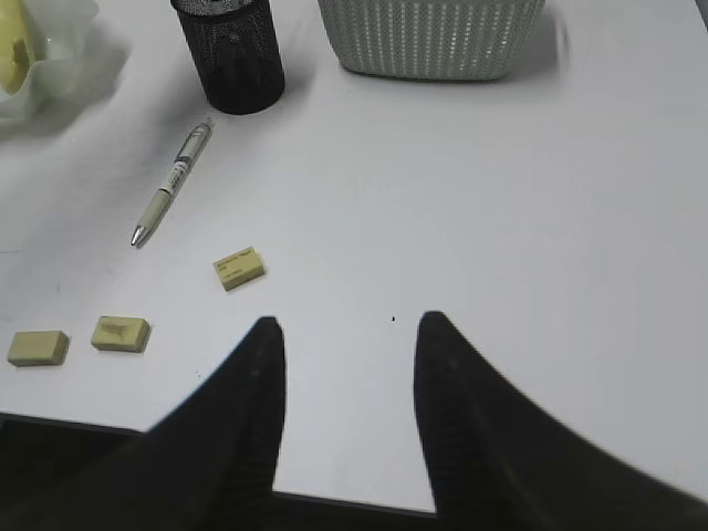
How far is the holder from where the picture was taken?
A) 451 mm
B) 246 mm
C) 134 mm
-> A
How far is the erasers from where the picture was taken?
A) 722 mm
B) 383 mm
-> B
How far is the loose pen from where the picture was taken?
A) 912 mm
B) 211 mm
C) 439 mm
D) 1897 mm
-> C
For a two-finger grasp, how wide is one of the erasers in millimetres?
-> 23 mm
How much does one of the erasers measure along its longest side?
A) 33 mm
B) 14 mm
C) 50 mm
D) 21 mm
-> A
